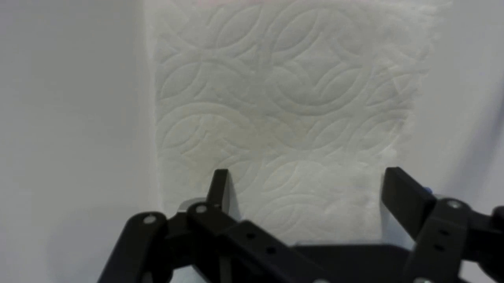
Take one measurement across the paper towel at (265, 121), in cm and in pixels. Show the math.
True size ≈ 13.9 cm
Opposite edges: (156, 121), (406, 121)
Size in the image = 406 - 156 = 250 px
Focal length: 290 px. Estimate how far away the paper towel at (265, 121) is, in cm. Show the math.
Depth = focal length * true size / size in the image = 290 * 13.9 / 250 = 16.1 cm
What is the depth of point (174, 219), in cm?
11.6
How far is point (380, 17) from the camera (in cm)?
14.4
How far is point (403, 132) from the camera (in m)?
0.167
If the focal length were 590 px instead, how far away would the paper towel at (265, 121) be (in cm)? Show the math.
Depth = focal length * true size / size in the image = 590 * 13.9 / 250 = 32.8 cm
